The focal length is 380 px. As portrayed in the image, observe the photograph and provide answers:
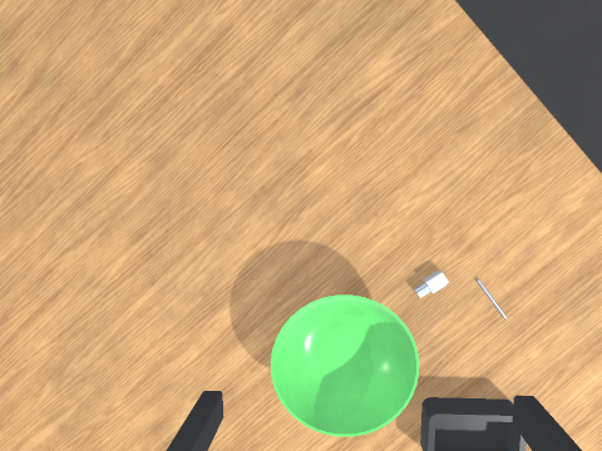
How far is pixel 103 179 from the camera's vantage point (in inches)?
18.20

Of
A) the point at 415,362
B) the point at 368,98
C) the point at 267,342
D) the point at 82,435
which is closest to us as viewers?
the point at 415,362

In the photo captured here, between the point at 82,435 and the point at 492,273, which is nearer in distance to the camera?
the point at 492,273

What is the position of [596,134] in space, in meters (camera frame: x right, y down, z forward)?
(0.501, -0.154, 0.607)

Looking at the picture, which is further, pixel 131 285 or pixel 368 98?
pixel 131 285

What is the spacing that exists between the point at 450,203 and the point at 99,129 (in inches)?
16.44

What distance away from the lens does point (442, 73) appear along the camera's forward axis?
16.37 inches

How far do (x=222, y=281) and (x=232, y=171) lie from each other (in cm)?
13.3

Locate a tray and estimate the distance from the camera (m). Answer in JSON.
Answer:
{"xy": [469, 431], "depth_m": 0.452}

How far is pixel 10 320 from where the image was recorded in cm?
49.1

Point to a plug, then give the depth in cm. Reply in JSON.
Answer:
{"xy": [432, 283], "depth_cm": 42.7}

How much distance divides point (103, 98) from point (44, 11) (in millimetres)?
114

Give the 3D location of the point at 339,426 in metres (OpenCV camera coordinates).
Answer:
(0.044, 0.226, 0.422)

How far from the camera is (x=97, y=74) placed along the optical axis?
0.450 m

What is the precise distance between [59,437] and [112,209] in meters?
0.302

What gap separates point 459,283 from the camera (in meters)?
0.438

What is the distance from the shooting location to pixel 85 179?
0.464m

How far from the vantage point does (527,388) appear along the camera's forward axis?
443 millimetres

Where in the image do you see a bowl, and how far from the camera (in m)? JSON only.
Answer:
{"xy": [345, 366], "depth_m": 0.456}

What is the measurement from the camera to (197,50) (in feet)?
1.435
